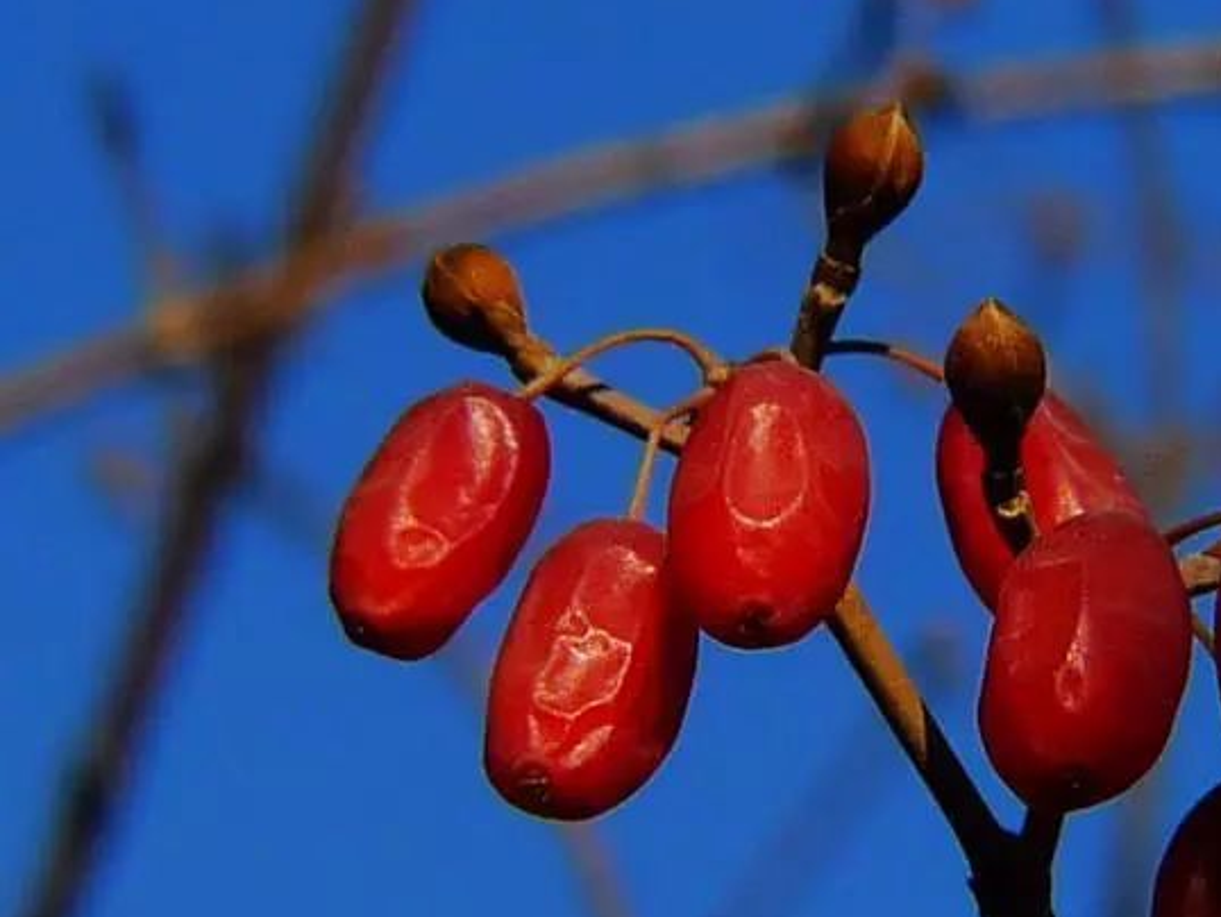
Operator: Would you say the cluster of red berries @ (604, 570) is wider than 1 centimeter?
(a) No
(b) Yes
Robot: b
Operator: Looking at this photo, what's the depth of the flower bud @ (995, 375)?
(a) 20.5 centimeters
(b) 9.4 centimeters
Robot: a
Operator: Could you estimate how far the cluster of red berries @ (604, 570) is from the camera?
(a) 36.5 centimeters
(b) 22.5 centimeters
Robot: b
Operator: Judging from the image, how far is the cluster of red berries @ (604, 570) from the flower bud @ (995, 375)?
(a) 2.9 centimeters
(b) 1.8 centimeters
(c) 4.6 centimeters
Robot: a
